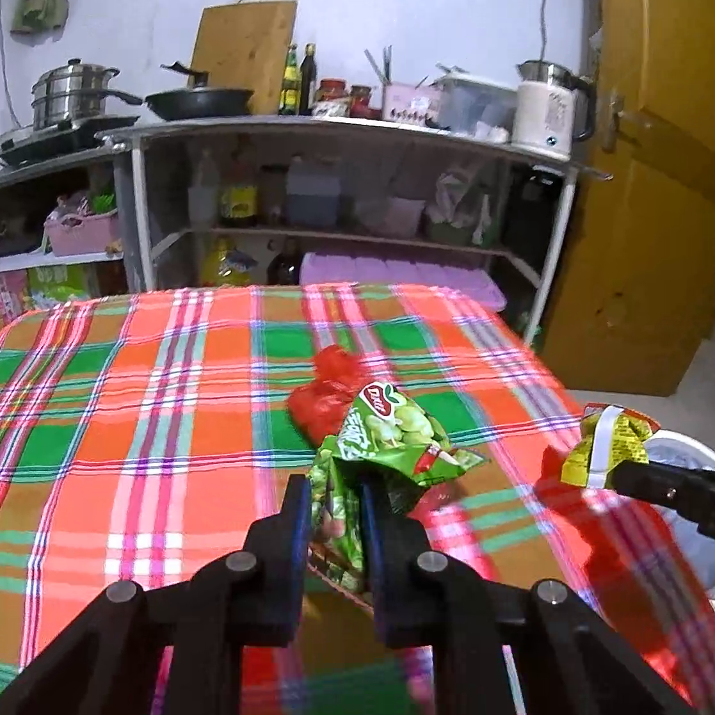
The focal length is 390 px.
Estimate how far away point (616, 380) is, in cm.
116.7
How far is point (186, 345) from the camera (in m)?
0.32
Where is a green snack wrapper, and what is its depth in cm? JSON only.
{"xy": [387, 431], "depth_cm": 11.5}
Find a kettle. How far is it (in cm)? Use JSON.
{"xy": [543, 122], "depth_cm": 63.0}
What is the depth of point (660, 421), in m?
1.10
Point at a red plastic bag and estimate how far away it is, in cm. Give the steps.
Pixel: (319, 405)
Opposite edges: (302, 431), (352, 355)
Apparent span = sqrt((352 - 302)^2 + (431 - 355)^2) = 91 px
True span: about 5.4 cm
Distance = focal length * true span / apparent span = 390 * 5.4 / 91 = 23.1 cm
